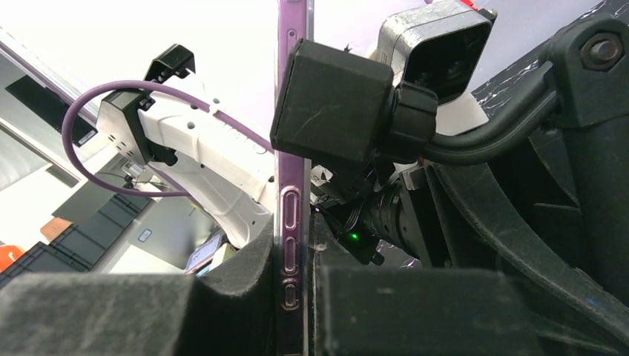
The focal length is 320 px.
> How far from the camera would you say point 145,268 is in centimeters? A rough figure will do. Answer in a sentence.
I'd estimate 232 cm.
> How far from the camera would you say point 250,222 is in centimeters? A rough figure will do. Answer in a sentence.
I'd estimate 46 cm.
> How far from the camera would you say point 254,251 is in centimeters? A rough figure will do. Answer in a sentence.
I'd estimate 9 cm.
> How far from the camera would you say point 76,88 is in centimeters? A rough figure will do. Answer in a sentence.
I'd estimate 73 cm.
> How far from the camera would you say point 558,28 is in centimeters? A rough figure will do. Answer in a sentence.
I'd estimate 61 cm.
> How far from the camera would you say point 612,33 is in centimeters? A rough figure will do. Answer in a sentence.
I'd estimate 9 cm.
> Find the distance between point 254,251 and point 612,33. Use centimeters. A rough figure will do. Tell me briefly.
12 cm or so.
